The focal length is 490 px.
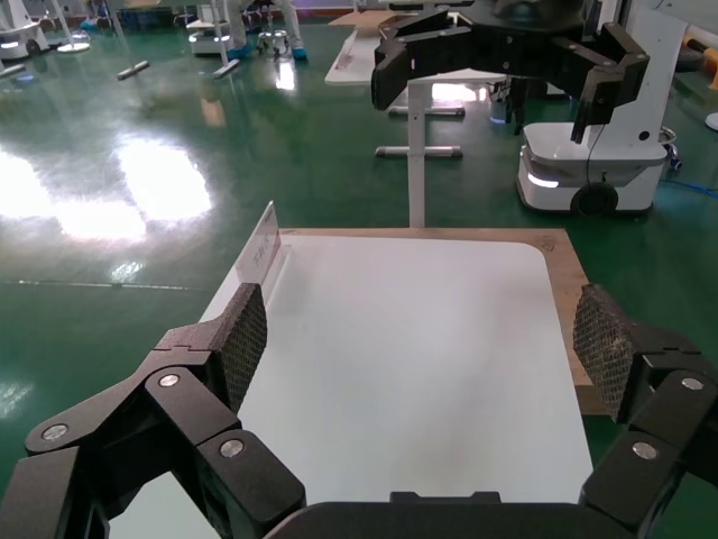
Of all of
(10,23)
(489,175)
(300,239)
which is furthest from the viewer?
(10,23)

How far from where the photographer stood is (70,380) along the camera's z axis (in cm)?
177.4

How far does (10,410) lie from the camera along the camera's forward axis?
1.68m

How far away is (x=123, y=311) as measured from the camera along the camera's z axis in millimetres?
2047

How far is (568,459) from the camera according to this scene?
572 mm

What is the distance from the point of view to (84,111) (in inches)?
147.51

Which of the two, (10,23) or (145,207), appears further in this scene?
(10,23)

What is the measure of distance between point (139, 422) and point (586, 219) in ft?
7.70

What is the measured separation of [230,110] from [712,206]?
10.451ft

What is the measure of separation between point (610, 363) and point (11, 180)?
11.486 feet

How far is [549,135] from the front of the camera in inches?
85.79

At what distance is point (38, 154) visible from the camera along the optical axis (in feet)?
10.47

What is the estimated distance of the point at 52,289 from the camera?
2.16 metres

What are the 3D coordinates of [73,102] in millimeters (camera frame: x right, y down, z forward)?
(-2185, -1281, 3892)

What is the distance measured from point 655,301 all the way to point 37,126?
3939 mm

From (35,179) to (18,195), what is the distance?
0.630 ft

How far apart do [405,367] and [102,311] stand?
1.75 meters

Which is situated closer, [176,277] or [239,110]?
[176,277]

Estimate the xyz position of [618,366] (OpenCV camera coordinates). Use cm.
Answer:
(6.8, 2.5, 12.3)

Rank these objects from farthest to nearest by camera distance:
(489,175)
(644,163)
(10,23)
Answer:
(10,23)
(489,175)
(644,163)

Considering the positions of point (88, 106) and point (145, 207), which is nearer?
point (145, 207)

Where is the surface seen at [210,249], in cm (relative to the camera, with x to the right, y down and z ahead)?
(-70.1, -9.3, 237.0)

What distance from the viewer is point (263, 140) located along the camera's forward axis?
10.855ft
